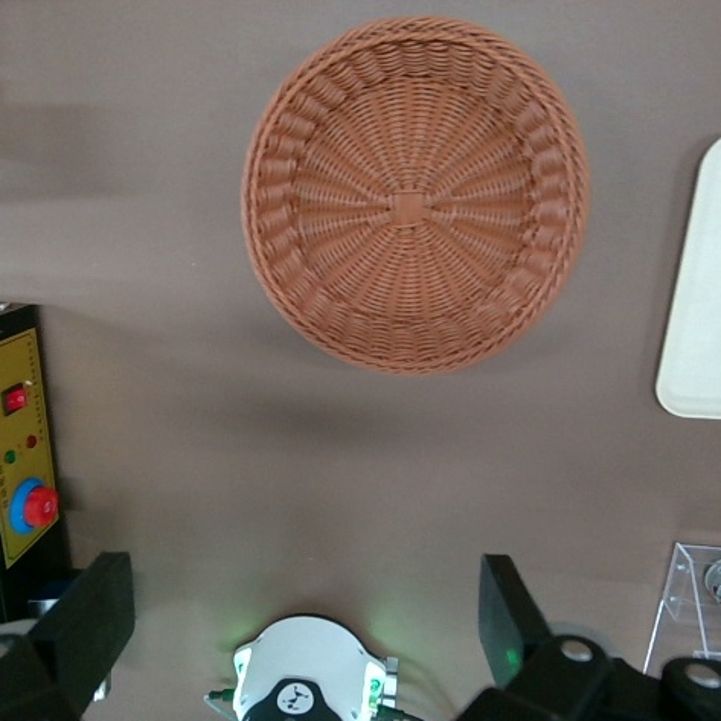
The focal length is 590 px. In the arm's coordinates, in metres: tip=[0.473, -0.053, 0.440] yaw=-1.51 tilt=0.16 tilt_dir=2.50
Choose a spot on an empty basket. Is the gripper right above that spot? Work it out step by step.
Empty basket: pixel (413, 192)
Spot straight below the gripper: (386, 301)
Gap right in the image: about 0.025 m
Gap up in the image: about 0.100 m
Image right, in the arm's axes = (cos(yaw), sin(yaw)) = (cos(-1.51), sin(-1.51)) = (0.061, -0.998)
Image up, in the arm's axes = (-sin(yaw), cos(yaw)) = (0.998, 0.061)
Move = gap right * image right + gap up * image up = 0.025 * (0.061, -0.998) + 0.100 * (0.998, 0.061) = (0.101, -0.019) m
Goal = tip + move = (0.473, -0.053) + (0.101, -0.019) = (0.574, -0.072) m
Length of the move = sqrt(0.101^2 + (-0.019)^2) = 0.103 m
Lined up (within 0.02 m)? 0.103 >= 0.02, so no
